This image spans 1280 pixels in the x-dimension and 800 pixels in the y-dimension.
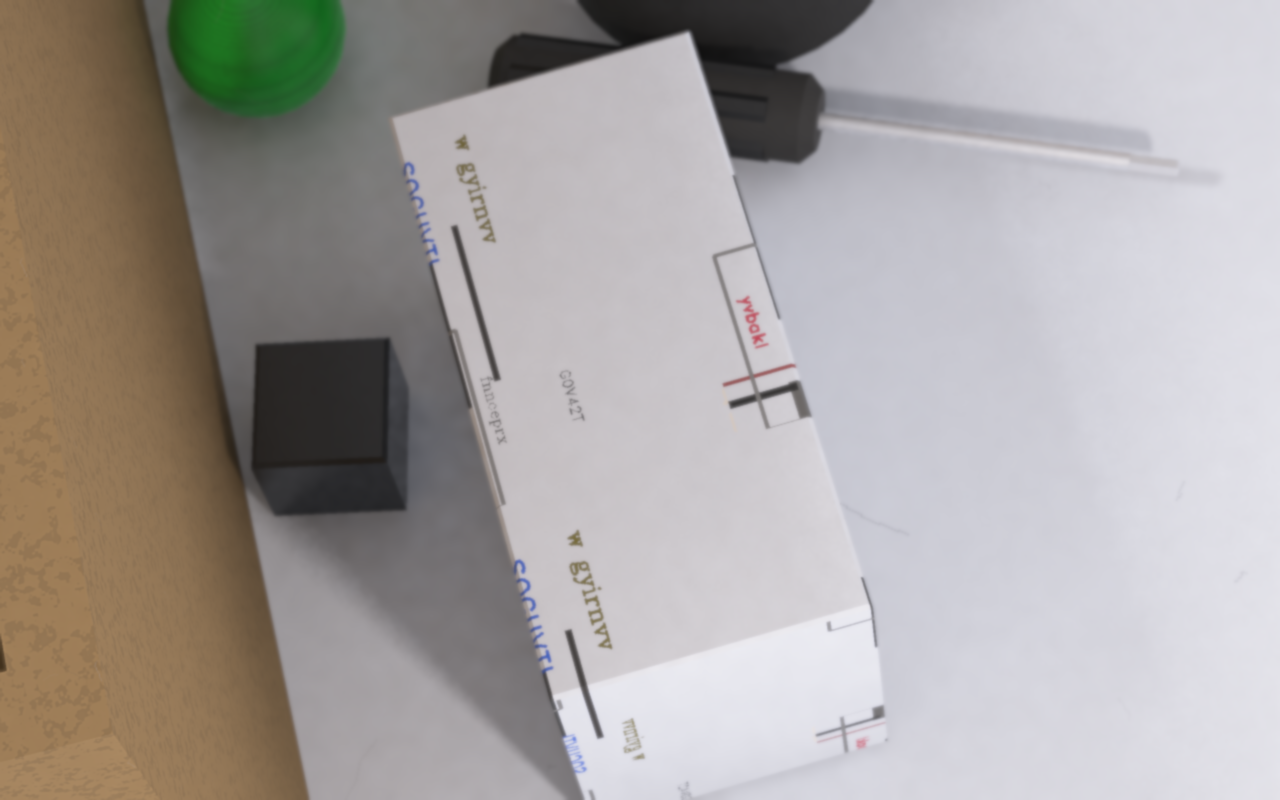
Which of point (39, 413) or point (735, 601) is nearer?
point (39, 413)

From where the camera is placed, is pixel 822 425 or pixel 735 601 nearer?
pixel 735 601

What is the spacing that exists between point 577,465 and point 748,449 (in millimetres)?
31

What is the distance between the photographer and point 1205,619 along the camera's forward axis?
2.390ft

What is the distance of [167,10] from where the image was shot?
0.806m

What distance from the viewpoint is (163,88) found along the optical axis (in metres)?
0.798

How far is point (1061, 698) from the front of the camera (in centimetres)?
72.5

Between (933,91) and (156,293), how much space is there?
0.599 feet

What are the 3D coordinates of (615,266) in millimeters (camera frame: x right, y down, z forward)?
(-5, -25, 686)

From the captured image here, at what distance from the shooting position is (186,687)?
0.592 metres

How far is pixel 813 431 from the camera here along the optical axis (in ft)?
2.197

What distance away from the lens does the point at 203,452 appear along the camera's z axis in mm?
700

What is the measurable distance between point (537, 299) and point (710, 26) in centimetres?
10.7

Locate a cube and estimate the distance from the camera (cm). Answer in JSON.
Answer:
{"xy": [330, 427], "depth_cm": 73.3}

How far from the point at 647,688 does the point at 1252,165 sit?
19.2cm

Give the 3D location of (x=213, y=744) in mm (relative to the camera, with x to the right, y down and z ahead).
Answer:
(-70, 56, 607)

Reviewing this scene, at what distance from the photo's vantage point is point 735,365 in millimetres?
676

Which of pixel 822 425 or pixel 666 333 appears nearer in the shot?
pixel 666 333
